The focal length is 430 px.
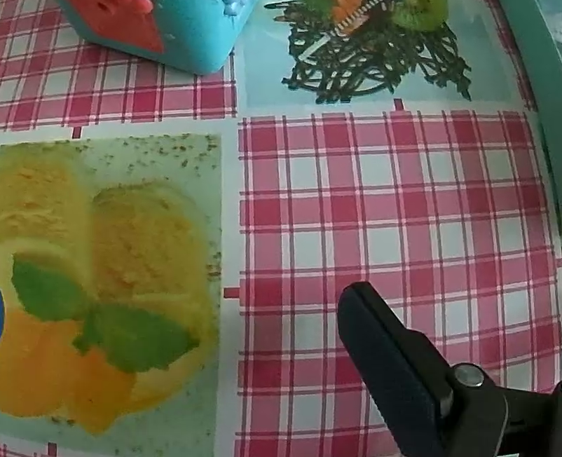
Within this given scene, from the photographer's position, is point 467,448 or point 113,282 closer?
point 467,448

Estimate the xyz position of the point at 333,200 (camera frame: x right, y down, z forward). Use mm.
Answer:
(18, -9, 145)

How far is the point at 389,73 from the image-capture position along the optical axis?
15.7 centimetres

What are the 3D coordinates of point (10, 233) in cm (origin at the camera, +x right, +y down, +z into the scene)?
(-9.8, 0.4, 13.6)

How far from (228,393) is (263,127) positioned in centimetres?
9.0

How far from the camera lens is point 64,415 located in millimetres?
123

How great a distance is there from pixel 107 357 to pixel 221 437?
45 millimetres

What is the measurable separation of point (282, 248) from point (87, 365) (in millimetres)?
75

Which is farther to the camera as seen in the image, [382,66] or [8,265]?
[382,66]

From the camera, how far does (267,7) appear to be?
16.3 cm

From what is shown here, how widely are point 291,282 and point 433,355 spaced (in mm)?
60

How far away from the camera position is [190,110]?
0.495ft

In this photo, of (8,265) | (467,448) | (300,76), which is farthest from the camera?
(300,76)

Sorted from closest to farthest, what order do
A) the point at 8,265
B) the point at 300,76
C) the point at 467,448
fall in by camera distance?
the point at 467,448 < the point at 8,265 < the point at 300,76

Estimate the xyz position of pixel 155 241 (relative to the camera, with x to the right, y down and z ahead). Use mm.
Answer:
(-41, 5, 139)

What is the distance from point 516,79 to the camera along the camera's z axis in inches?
6.30

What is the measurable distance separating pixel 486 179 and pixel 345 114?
0.195ft

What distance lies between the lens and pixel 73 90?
0.151 metres

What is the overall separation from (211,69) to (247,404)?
11.6 cm

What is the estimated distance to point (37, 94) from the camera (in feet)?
0.491

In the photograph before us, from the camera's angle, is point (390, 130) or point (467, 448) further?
point (390, 130)

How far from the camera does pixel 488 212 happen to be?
0.146 metres

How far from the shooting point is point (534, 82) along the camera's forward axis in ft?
0.505
